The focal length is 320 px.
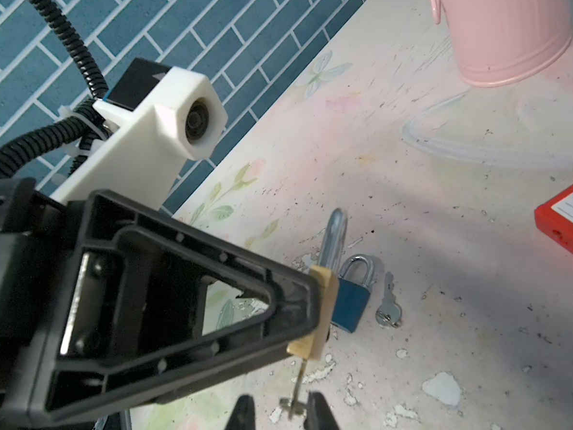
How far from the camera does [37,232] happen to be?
10.3 centimetres

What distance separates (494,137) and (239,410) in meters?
0.308

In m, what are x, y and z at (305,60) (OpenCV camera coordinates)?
(0.040, -0.298, 0.683)

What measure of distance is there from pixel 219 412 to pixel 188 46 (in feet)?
1.738

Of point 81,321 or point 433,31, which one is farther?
point 433,31

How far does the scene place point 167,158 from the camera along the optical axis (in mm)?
161

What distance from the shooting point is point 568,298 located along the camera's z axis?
19.9 cm

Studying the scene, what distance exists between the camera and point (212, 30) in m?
0.575

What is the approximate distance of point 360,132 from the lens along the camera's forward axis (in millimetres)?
406

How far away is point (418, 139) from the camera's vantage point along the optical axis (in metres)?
0.345

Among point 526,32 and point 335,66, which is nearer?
point 526,32

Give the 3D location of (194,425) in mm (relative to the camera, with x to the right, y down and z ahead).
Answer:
(-86, 183, 294)

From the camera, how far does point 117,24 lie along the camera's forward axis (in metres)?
0.503

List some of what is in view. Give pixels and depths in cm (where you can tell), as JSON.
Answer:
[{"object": "blue padlock", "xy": [353, 296], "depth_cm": 26.5}, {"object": "small key", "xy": [298, 389]}]

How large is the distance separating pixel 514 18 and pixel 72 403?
1.221 feet

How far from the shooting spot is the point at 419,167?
0.322 meters

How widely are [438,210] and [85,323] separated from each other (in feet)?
0.882

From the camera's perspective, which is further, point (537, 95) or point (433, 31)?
point (433, 31)
